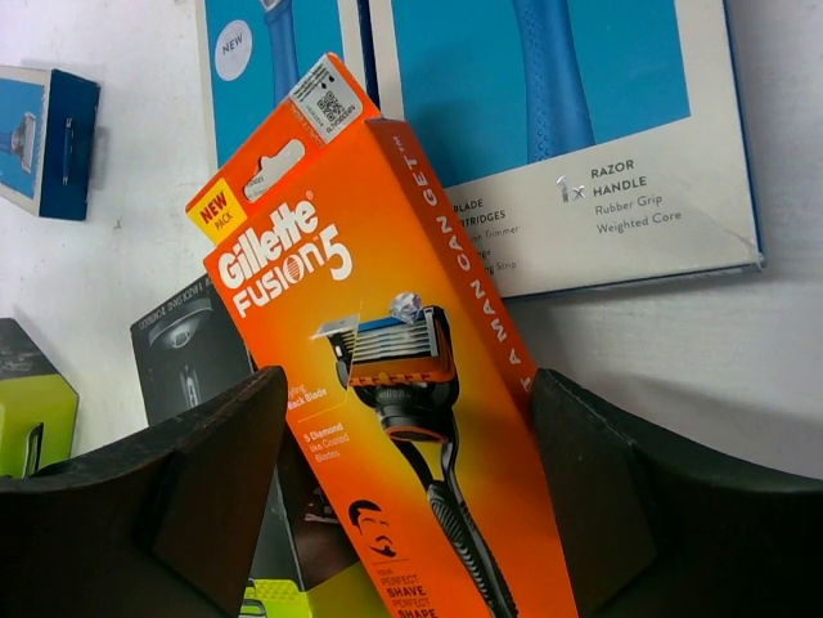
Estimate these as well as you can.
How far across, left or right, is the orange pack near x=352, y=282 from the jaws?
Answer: left 1.5 cm
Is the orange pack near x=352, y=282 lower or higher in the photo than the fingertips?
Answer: higher
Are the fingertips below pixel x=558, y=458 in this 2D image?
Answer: no
